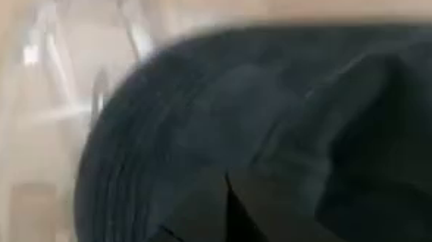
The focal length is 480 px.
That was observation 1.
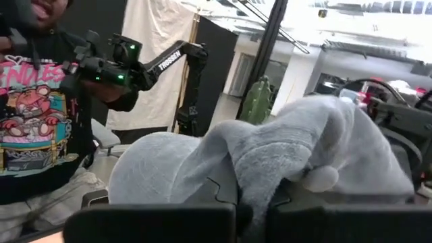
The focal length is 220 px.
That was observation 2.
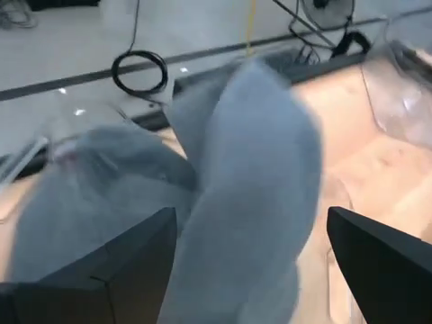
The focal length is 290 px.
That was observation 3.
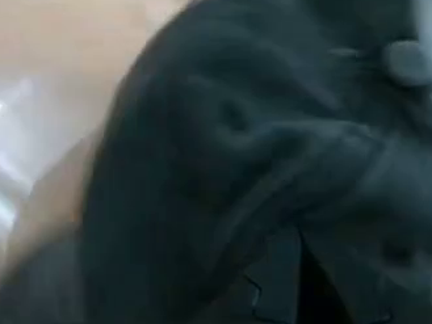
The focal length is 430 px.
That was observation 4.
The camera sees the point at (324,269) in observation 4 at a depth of 76 mm.
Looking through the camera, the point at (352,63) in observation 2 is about 4484 mm away.
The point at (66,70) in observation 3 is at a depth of 1653 mm.
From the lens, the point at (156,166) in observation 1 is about 182 mm away.
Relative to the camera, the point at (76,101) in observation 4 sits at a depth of 239 mm.
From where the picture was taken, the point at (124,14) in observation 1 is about 215 mm away.
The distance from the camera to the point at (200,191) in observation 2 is 66 mm.
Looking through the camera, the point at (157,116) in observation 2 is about 2737 mm away.
